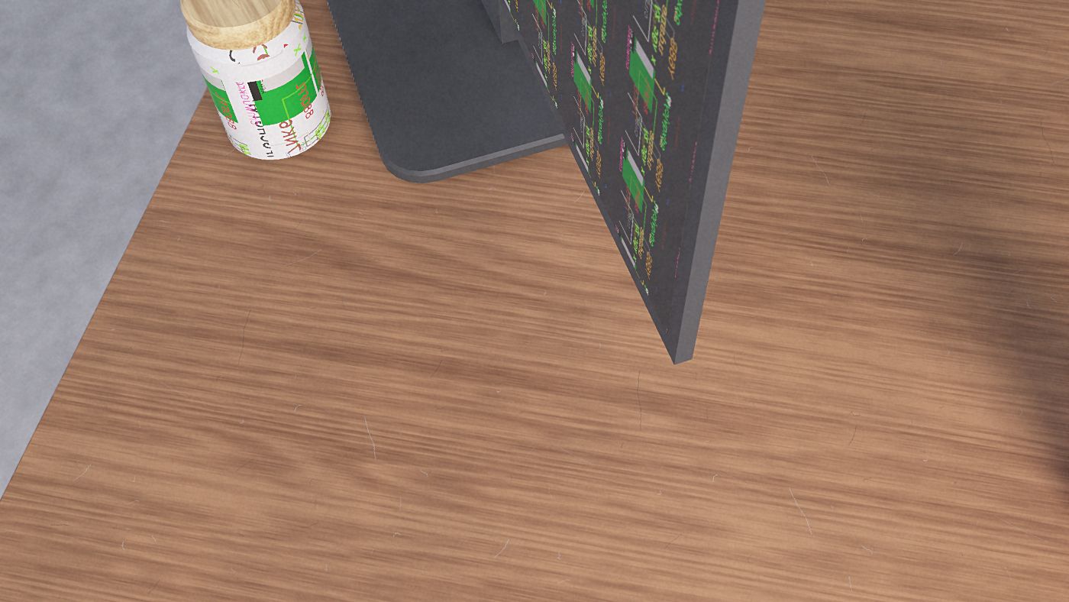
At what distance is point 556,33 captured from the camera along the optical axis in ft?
1.46

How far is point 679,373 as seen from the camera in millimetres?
504

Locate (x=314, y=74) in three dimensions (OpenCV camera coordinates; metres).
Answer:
(-0.120, -0.123, 0.558)

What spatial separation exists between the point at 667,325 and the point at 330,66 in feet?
1.04

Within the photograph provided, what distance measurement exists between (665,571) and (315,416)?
18.1 centimetres

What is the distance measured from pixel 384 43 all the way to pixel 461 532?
310 mm

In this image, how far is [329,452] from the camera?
0.49m

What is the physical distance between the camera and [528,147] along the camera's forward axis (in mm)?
575

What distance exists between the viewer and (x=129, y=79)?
1.88m

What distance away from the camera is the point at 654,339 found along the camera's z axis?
1.689ft

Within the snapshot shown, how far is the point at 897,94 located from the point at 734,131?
339mm

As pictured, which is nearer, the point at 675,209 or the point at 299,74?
the point at 675,209

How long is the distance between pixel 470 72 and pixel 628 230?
0.724ft

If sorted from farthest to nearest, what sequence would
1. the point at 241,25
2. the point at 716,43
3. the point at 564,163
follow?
the point at 564,163 > the point at 241,25 > the point at 716,43

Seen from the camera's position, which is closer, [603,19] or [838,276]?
[603,19]

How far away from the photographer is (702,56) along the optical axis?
0.967 ft

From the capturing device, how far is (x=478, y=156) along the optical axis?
1.871 feet

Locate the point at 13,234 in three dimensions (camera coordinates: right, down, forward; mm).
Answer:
(-861, -109, 1694)

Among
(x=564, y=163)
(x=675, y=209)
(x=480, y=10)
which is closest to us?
(x=675, y=209)

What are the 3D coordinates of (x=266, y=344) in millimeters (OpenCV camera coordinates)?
(-136, 22, 520)

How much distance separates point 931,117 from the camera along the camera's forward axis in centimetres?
59.0

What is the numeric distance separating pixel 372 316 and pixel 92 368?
142 mm
